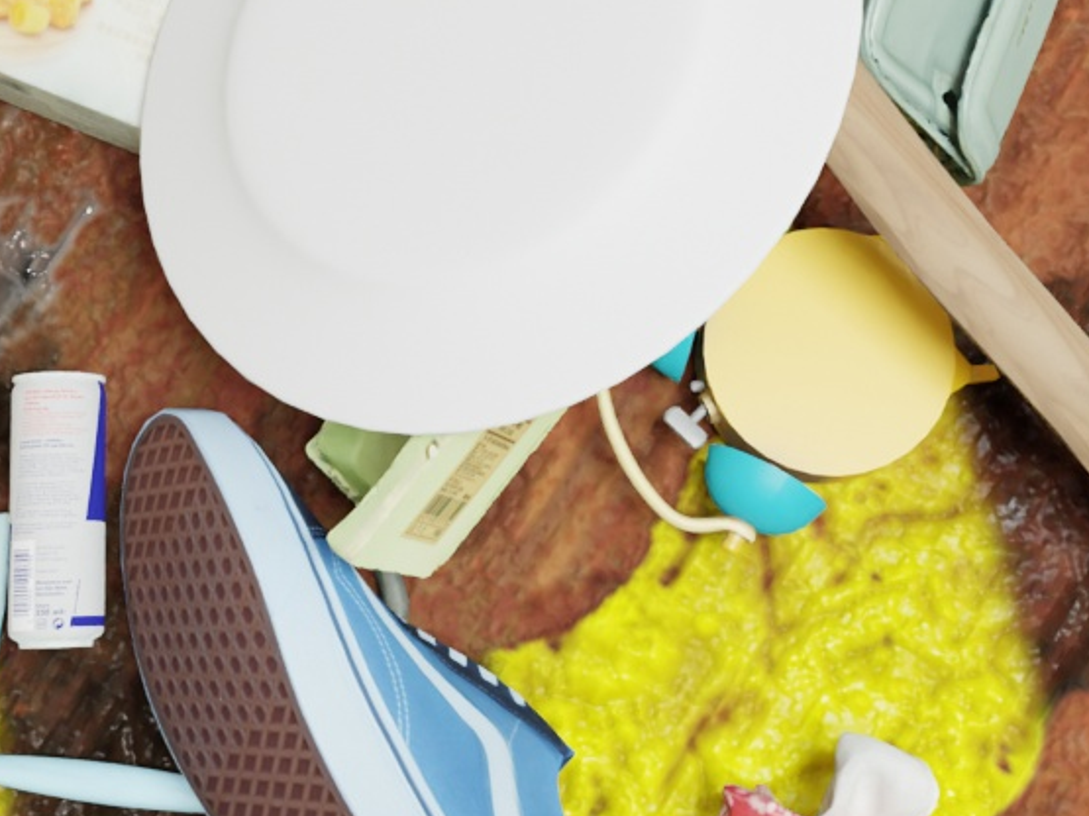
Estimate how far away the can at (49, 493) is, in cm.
62.9
